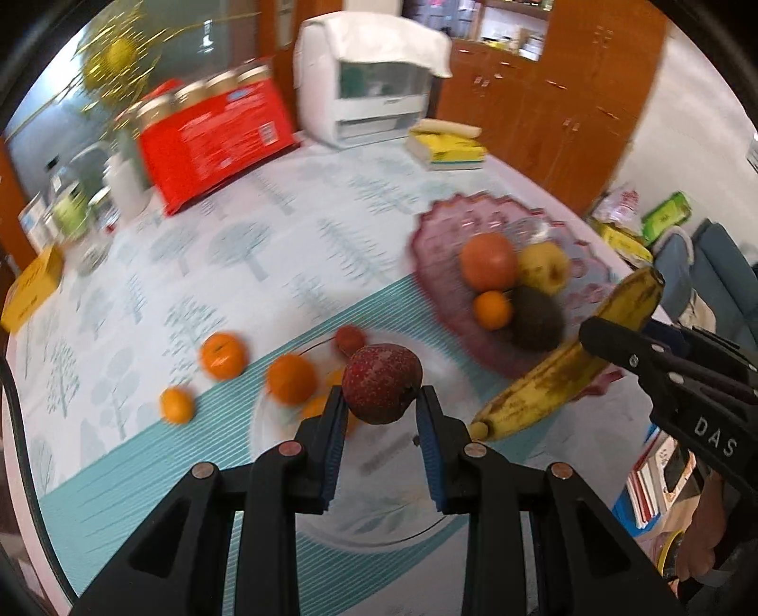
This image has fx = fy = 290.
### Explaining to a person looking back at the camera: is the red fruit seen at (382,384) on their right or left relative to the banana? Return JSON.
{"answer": "right"}

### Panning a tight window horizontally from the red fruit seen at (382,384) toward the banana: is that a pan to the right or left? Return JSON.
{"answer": "right"}

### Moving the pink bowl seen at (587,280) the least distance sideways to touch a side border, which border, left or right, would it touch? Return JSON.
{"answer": "right"}

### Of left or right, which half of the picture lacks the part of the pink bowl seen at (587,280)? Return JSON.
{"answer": "left"}

